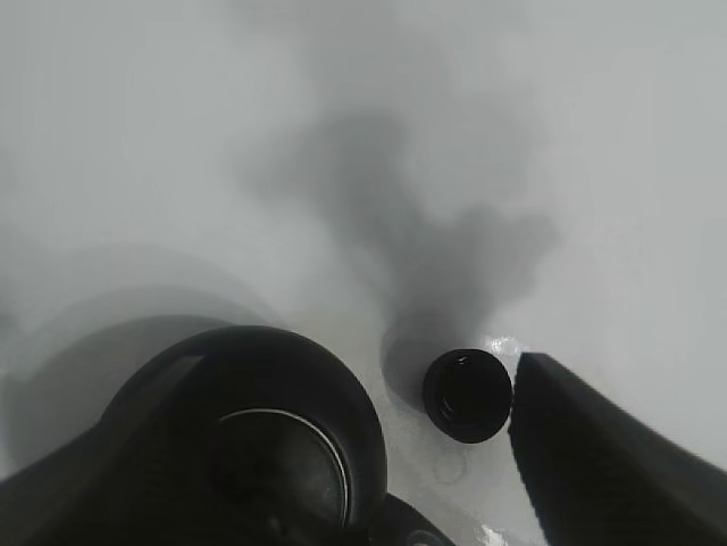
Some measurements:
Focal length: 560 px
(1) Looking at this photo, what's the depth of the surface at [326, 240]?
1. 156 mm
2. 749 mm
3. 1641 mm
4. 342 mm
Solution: 4.
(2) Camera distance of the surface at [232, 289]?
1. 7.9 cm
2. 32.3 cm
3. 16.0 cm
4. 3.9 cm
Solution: 2.
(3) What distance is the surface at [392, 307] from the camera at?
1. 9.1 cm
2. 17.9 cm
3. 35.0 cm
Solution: 3.
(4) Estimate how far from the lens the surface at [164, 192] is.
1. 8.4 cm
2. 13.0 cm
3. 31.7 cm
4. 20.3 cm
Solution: 3.
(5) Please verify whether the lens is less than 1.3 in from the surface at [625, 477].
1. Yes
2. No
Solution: 2.
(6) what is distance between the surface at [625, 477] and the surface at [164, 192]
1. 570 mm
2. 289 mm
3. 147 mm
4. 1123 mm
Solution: 2.
